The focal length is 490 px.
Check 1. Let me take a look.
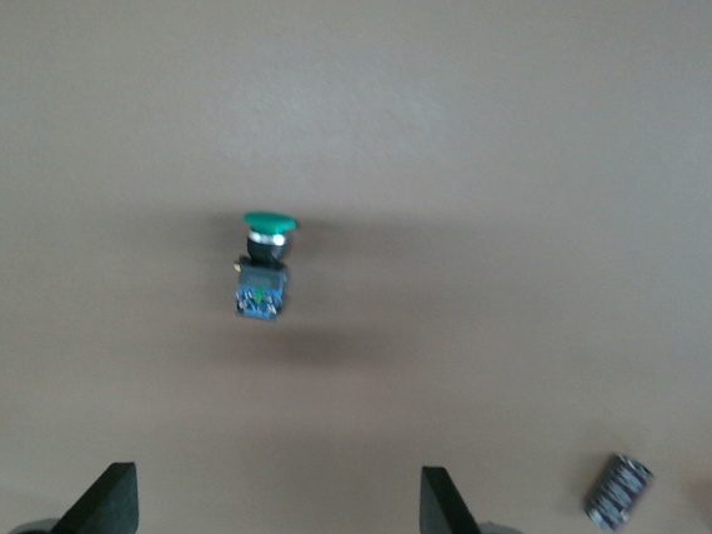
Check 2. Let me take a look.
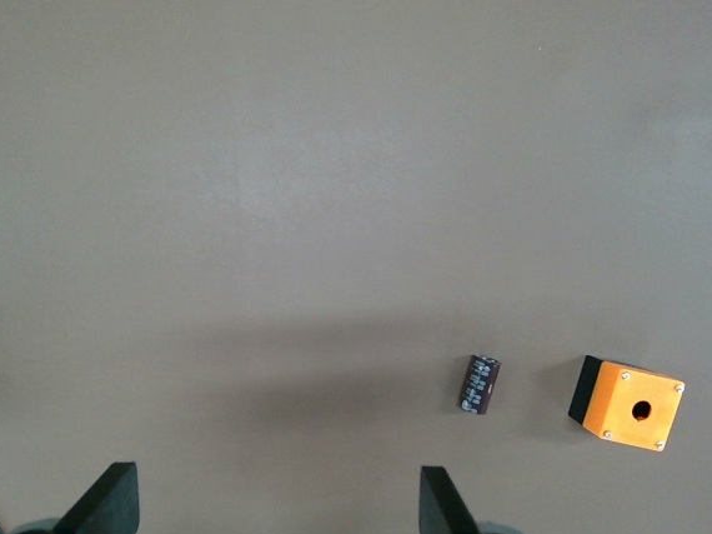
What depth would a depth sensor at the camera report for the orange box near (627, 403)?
499 millimetres.

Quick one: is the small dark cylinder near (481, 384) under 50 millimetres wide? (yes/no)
Yes.

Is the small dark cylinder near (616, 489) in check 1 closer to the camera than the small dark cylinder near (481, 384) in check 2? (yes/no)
Yes.

